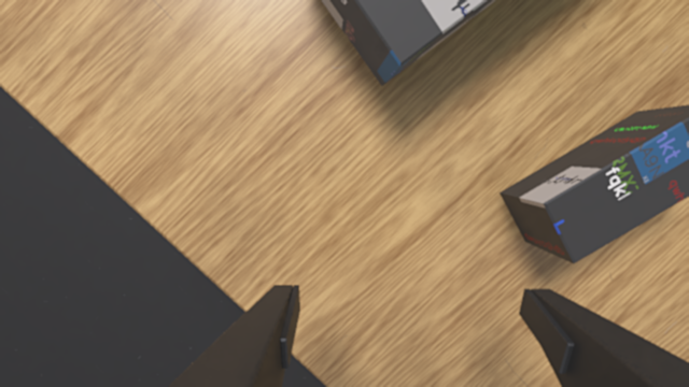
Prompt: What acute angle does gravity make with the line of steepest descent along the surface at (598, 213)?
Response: 90°.

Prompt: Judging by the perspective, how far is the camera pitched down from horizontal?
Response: 82°.

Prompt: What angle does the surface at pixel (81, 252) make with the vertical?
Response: 90°.

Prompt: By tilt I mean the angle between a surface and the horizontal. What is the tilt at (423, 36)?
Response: 0°.

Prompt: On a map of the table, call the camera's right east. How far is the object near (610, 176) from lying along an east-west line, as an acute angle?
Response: 31°.

